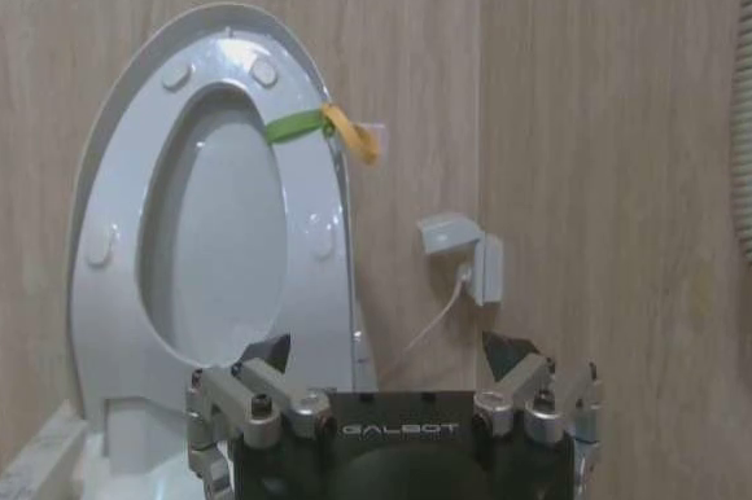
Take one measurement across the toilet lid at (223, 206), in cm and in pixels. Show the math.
Real span ~ 37.7 cm
Opposite edges: (71, 221), (347, 194)
Apparent span = sqrt((347 - 71)**2 + (221 - 194)**2) = 277 px
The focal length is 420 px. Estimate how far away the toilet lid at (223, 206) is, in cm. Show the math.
Distance from the camera = focal length * real span / apparent span = 420 * 37.7 / 277 = 57.2 cm
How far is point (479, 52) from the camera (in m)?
0.940
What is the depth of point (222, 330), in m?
0.628
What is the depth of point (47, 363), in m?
0.886
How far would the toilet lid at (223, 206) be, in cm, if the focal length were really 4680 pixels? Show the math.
Distance from the camera = focal length * real span / apparent span = 4680 * 37.7 / 277 = 637.0 cm
